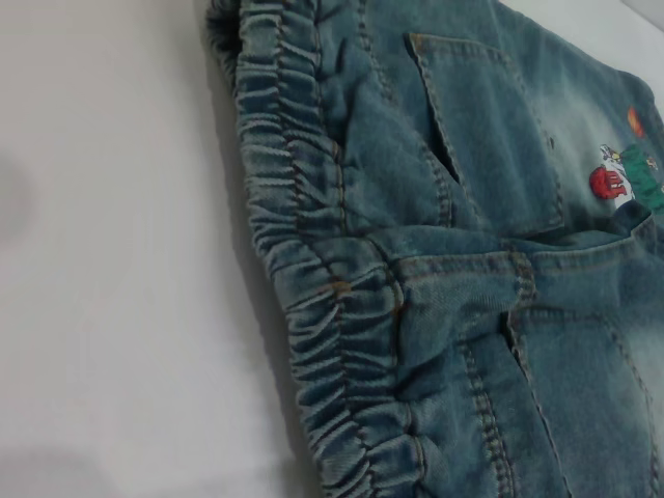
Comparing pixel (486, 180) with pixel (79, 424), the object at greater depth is pixel (486, 180).
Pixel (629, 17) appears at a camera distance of 0.643m.
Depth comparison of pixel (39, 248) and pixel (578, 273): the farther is pixel (578, 273).
